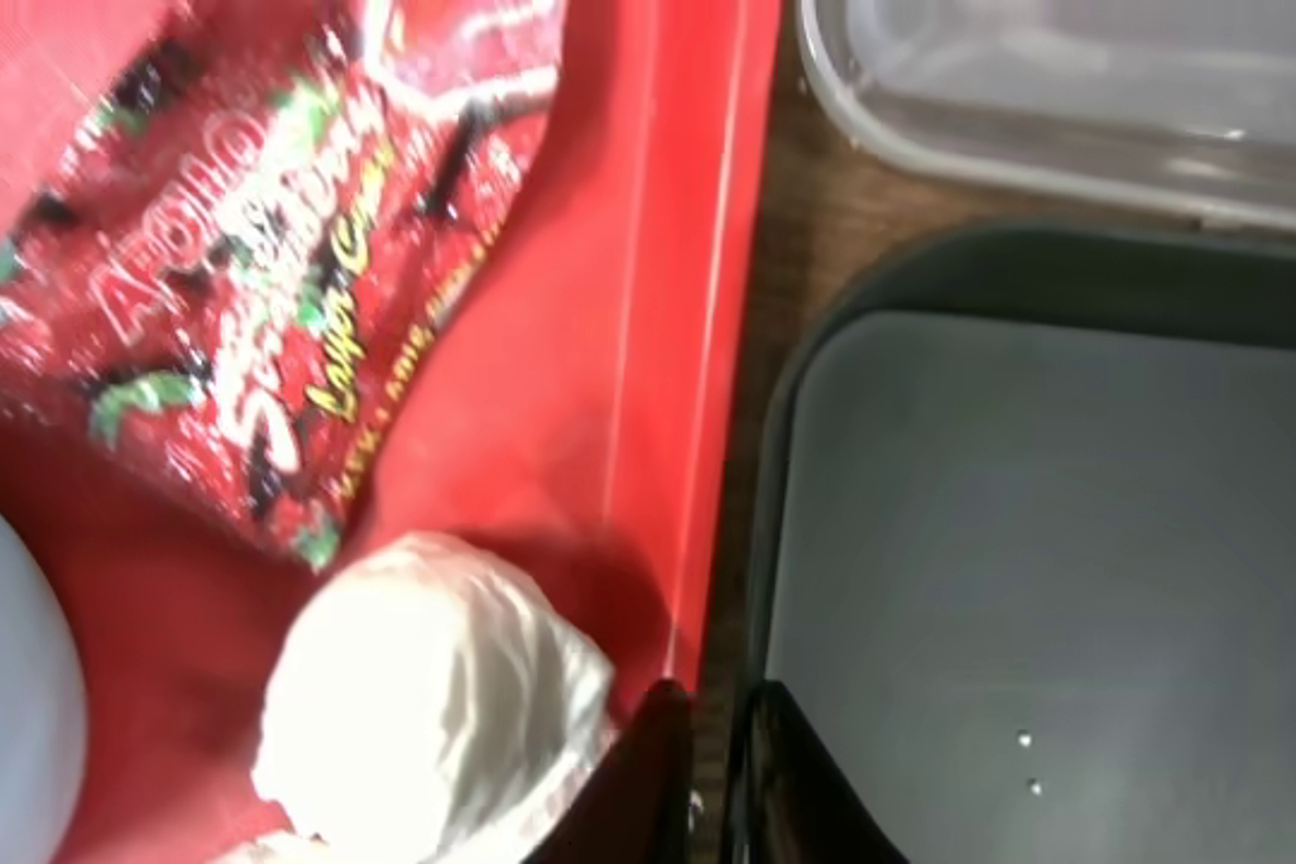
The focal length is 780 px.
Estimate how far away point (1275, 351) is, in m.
0.124
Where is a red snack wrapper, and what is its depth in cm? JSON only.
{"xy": [270, 289], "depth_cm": 10.4}
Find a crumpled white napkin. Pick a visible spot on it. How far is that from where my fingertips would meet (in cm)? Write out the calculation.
Where the fingertips would meet: at (716, 715), depth: about 9.5 cm
Crumpled white napkin: at (426, 685), depth: about 8.1 cm
Forward = object depth - fingertip depth = 8.1 - 9.5 = -1.4 cm
Right of the fingertips: about -3.0 cm
Down from the fingertips: about -0.8 cm
Total distance = sqrt(forward^2 + right^2 + down^2) = sqrt((-1.4)^2 + (-3.0)^2 + (-0.8)^2) = 3.4 cm
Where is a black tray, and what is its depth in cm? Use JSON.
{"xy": [1110, 550], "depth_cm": 12.7}
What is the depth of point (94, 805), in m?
0.121
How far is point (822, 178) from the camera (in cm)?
11.4
